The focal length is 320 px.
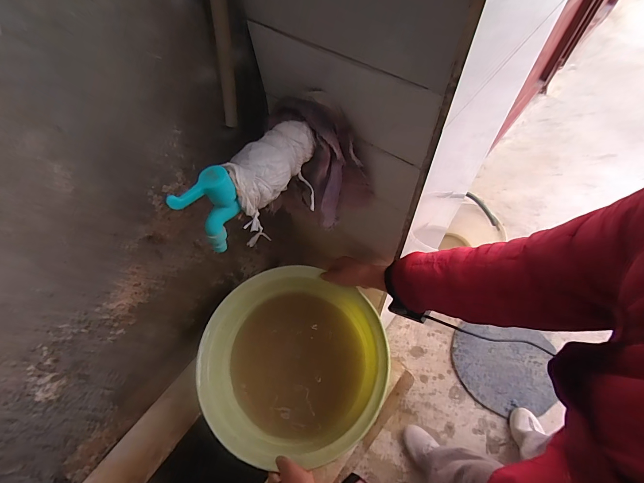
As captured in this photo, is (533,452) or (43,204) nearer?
(43,204)

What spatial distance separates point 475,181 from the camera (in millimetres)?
1573

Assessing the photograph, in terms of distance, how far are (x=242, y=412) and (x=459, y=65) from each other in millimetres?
631

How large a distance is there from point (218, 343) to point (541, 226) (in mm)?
1476

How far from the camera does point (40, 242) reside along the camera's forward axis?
0.365m

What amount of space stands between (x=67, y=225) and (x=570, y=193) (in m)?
1.906

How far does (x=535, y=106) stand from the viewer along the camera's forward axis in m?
1.900

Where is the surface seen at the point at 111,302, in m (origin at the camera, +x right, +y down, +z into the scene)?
(-0.322, 0.094, 0.495)

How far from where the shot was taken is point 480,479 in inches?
24.94

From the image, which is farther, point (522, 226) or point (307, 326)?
point (522, 226)

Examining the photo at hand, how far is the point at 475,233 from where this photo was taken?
129.3 centimetres

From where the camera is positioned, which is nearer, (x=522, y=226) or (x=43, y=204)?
(x=43, y=204)

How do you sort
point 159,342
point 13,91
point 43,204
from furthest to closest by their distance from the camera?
1. point 159,342
2. point 43,204
3. point 13,91

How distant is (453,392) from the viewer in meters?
1.112

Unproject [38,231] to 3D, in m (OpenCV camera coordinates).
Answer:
(-0.313, -0.011, 0.356)

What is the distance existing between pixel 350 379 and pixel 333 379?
0.118 feet

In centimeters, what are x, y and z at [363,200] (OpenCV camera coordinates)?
(6.3, -6.2, 48.9)

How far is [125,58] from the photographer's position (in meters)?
0.325

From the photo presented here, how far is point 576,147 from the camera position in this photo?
1.735m

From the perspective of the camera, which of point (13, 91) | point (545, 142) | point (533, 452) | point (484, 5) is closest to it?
point (484, 5)

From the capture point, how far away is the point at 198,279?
2.082ft

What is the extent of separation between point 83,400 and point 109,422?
0.117 metres

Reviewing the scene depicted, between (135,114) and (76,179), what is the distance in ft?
0.314
